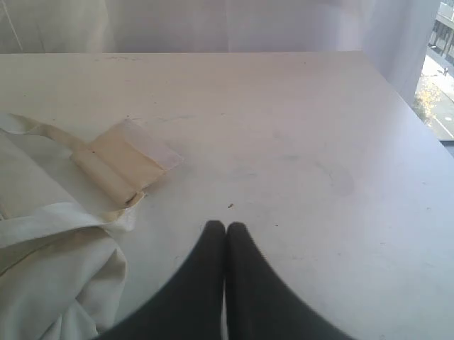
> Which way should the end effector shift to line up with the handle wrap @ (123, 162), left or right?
left
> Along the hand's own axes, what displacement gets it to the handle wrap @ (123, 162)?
10.7 cm left; 6.8 cm down; 25.0 cm forward
